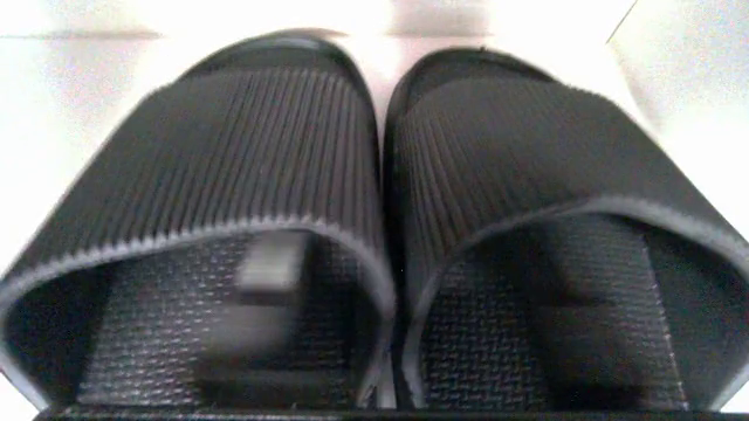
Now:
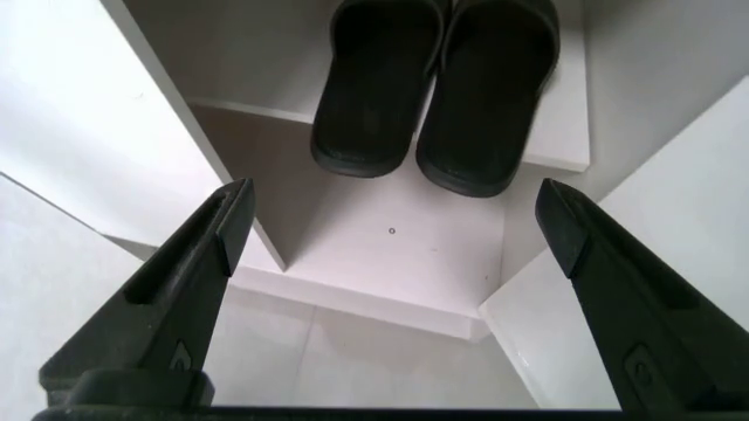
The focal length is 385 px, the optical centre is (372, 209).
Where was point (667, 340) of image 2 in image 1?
on the gripper
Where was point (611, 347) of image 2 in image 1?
on the gripper
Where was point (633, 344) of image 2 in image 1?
on the gripper
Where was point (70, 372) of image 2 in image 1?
on the gripper
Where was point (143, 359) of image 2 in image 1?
on the gripper
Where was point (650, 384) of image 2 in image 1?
on the gripper
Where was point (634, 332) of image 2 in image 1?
on the gripper
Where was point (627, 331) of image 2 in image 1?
on the gripper
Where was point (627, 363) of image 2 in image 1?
on the gripper
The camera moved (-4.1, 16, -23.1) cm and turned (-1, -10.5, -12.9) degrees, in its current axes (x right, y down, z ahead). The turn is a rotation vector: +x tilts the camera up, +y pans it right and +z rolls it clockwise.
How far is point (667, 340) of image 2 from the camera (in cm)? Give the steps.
In image 1: it moves with the camera, so can't triangulate
Depth by eye: about 7.2 cm
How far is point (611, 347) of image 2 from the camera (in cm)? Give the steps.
In image 1: it moves with the camera, so can't triangulate
Depth by eye: about 9.0 cm
